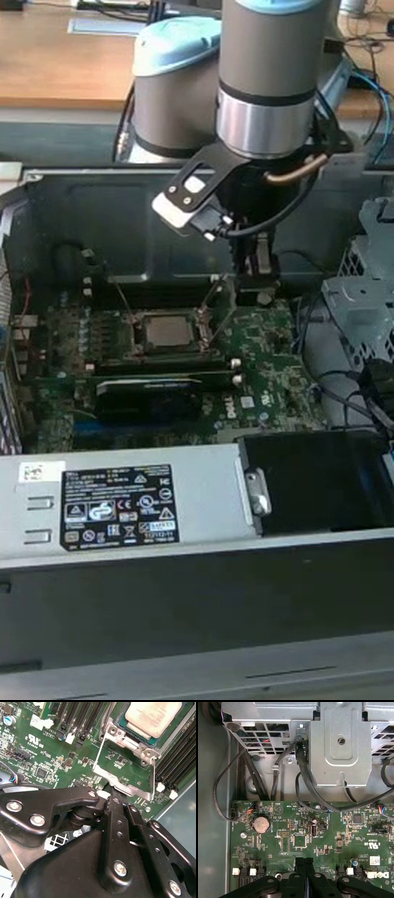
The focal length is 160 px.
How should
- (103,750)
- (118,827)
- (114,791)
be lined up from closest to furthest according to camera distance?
(118,827), (114,791), (103,750)

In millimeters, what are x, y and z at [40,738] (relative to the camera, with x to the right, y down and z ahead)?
(-63, -68, 178)

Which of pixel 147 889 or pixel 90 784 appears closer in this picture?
pixel 147 889

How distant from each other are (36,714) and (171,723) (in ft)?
0.454

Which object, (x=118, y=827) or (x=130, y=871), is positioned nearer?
(x=130, y=871)

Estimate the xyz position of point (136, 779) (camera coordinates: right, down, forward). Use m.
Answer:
(0.048, -0.026, 0.200)

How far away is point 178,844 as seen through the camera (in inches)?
4.17

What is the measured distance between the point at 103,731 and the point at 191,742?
0.094 m

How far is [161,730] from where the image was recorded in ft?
0.523

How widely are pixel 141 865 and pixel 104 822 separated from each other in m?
0.031

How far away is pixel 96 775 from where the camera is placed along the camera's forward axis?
0.656 feet

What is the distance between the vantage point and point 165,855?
0.273 feet

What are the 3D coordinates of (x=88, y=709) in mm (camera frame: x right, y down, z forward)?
(-9, -89, 159)

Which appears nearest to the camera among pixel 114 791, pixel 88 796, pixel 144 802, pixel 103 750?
pixel 88 796

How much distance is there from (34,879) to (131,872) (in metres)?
0.035

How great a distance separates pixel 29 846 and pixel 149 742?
6.07 inches

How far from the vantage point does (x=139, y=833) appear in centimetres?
9.6

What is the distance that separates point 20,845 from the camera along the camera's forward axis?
0.218ft

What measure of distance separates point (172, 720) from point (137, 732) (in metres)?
0.038

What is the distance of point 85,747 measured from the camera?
0.594 ft

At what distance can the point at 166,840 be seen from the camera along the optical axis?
105 mm

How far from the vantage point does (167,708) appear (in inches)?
5.87

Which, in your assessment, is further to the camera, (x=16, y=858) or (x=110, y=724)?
(x=110, y=724)
